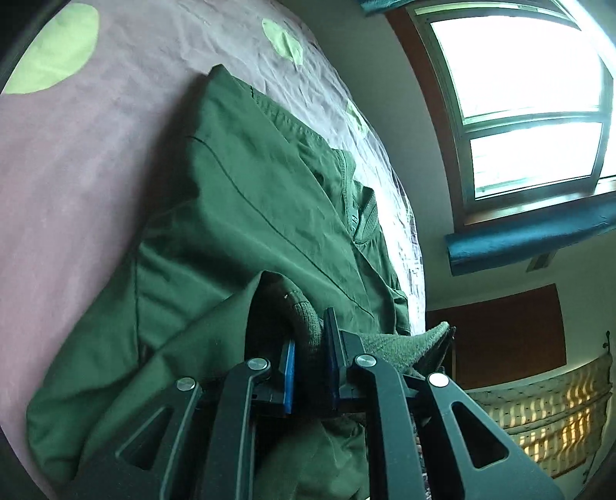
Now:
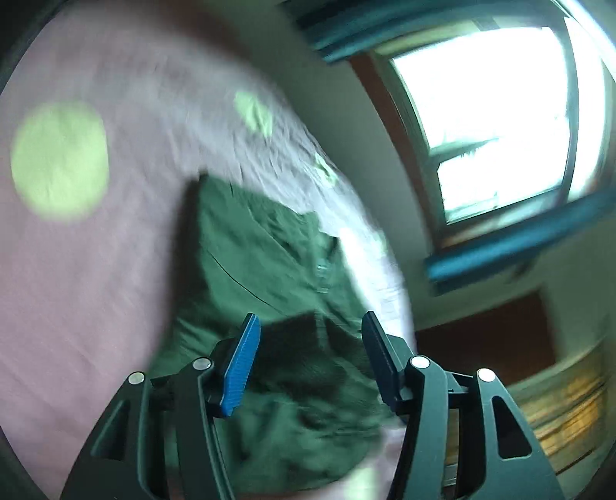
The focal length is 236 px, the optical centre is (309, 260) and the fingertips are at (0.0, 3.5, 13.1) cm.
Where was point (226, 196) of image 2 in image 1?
[244, 95]
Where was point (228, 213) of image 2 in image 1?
[245, 113]
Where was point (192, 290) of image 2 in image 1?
[173, 198]
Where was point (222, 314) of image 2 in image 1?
[215, 240]
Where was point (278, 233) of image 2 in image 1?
[308, 159]
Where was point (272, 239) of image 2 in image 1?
[302, 162]
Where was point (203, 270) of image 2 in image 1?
[195, 167]
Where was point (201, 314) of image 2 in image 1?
[181, 237]
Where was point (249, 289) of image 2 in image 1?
[265, 216]
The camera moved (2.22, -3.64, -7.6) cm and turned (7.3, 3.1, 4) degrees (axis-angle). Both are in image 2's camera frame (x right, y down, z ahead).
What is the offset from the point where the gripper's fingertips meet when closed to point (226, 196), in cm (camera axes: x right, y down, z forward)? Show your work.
In image 1: (244, 95)
Lens distortion: too large to triangulate
Depth ~ 23.1 cm
Right of the camera ~ -8.8 cm
Down from the camera ~ -6.7 cm
From the fingertips = (right, down, depth) - fingertips = (-8.8, -6.7, 23.1) - (0.0, 3.5, 13.1) = (-8.8, -10.2, 10.0) cm
Would the fingertips close on that exact spot? no
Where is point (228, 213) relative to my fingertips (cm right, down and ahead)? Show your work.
In image 1: (245, 113)
Lens distortion: too large to triangulate
Depth ~ 23.2 cm
Right of the camera ~ -8.5 cm
Down from the camera ~ -4.9 cm
From the fingertips = (right, down, depth) - fingertips = (-8.5, -4.9, 23.2) - (0.0, 3.5, 13.1) = (-8.5, -8.4, 10.1) cm
Would the fingertips close on that exact spot? no
